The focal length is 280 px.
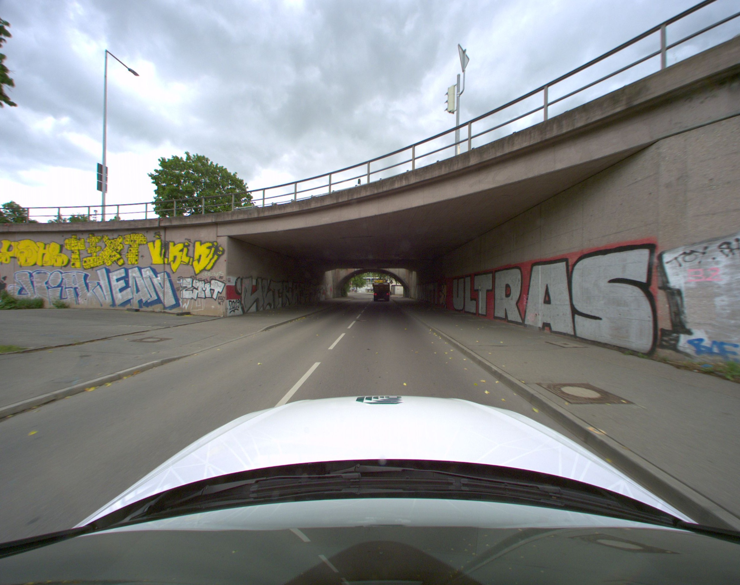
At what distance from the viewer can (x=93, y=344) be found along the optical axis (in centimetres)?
766

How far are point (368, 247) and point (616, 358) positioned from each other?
15948 millimetres

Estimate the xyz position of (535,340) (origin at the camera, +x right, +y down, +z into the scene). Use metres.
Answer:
(4.62, 1.42, 7.99)

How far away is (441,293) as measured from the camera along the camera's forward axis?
24.9m

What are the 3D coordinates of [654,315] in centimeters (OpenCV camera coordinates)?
(566, 50, 561)

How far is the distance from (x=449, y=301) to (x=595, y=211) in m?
15.1

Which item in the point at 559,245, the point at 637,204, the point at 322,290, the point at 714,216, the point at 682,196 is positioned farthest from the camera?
the point at 322,290

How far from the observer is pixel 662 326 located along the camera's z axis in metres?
5.56

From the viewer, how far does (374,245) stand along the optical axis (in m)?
19.0

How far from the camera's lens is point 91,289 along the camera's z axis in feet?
55.8

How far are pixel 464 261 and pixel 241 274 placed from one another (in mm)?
14171

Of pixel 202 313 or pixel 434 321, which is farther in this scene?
pixel 202 313

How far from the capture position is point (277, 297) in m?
22.8

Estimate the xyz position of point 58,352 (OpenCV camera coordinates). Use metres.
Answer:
(-7.53, 1.44, 6.60)

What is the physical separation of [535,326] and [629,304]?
3.79 metres

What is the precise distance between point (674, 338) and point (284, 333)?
11.0 metres

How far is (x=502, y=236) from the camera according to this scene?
1277 centimetres

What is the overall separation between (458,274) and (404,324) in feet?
26.7

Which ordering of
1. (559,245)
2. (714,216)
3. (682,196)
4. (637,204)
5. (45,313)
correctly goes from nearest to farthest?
(714,216)
(682,196)
(637,204)
(559,245)
(45,313)

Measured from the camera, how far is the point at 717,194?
506 centimetres

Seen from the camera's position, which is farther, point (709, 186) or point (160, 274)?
point (160, 274)

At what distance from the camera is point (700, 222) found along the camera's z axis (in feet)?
17.1
